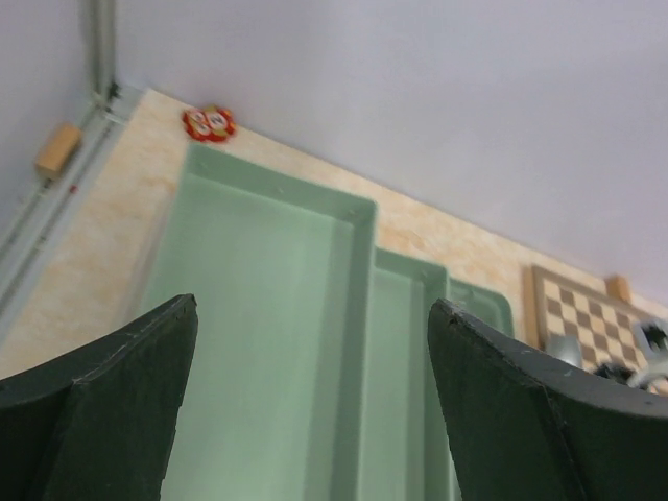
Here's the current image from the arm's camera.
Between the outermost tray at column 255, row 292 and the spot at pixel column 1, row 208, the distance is 36.4 cm.
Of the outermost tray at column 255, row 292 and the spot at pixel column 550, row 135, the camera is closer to the outermost tray at column 255, row 292.
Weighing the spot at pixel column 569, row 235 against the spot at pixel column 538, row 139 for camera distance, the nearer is the spot at pixel column 538, row 139.
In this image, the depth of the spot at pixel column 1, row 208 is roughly 50.1 cm.
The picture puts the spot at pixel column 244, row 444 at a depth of 30.7 cm.
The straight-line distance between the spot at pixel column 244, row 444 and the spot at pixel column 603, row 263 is 76.7 cm.
